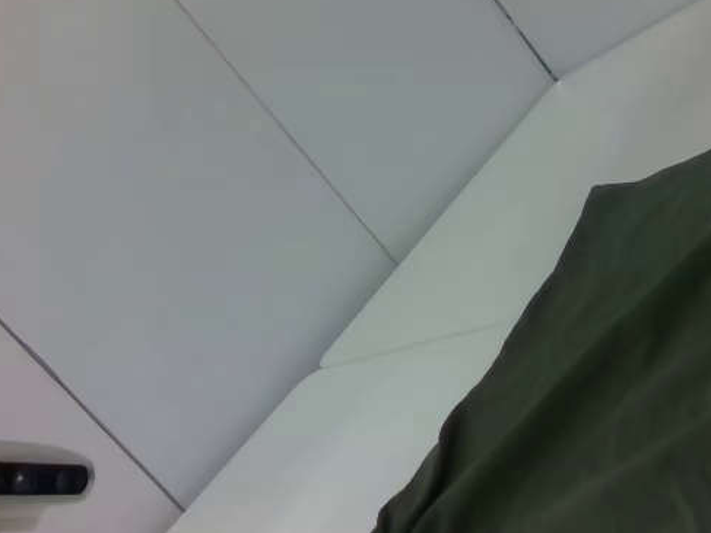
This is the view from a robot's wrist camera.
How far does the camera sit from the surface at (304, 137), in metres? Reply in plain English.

The depth of the surface at (304, 137) is 1.042 m.

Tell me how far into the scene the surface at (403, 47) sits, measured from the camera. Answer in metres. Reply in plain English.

The surface at (403, 47) lies at roughly 1.129 m from the camera.

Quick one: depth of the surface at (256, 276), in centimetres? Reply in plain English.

Measured from the camera, the surface at (256, 276) is 98.4 cm away.

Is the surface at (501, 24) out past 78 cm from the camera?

yes

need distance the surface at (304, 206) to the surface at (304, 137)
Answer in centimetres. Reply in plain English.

The 3D distance between the surface at (304, 206) and the surface at (304, 137) comes to 8.3 cm.

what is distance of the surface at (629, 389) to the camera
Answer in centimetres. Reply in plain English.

The depth of the surface at (629, 389) is 48.6 cm.

